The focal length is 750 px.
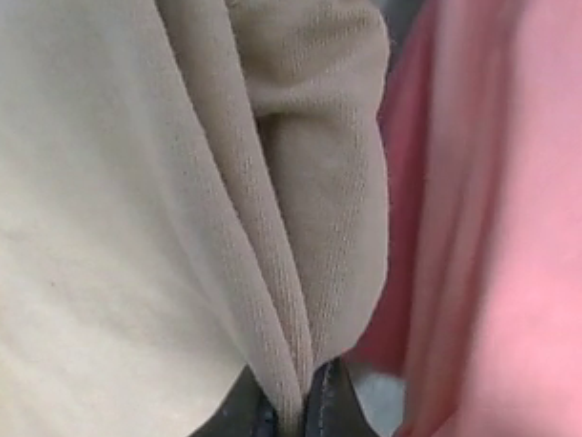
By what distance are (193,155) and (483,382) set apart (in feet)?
0.348

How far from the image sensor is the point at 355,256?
0.130 meters

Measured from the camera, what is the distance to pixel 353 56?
12.6cm

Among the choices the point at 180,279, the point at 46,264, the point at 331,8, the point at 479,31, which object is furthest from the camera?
the point at 479,31

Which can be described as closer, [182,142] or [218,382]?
[182,142]

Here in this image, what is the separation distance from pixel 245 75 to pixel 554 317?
4.19 inches

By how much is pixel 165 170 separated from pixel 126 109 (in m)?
0.013

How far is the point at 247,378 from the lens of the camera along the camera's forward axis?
0.414 feet

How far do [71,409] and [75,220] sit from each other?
0.053 metres

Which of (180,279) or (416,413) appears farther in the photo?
(416,413)

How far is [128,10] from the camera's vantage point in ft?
0.402

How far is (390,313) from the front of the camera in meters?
0.221

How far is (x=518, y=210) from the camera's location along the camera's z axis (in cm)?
18.5

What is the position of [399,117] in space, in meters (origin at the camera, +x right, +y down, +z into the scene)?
(0.032, -0.029, 0.219)

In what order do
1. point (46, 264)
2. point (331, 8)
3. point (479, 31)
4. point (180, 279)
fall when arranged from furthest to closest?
1. point (479, 31)
2. point (46, 264)
3. point (180, 279)
4. point (331, 8)

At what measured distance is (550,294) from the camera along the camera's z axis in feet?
0.614

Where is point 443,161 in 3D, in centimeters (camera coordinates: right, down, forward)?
(4.1, -1.5, 20.0)

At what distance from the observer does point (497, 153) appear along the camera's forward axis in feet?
0.614

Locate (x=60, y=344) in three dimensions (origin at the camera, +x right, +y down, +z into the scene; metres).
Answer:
(-0.055, 0.030, 0.179)

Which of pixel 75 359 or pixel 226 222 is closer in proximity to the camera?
pixel 226 222

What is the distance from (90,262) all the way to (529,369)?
11.3 cm

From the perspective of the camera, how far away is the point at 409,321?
218 millimetres

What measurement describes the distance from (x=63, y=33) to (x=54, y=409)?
9.7cm
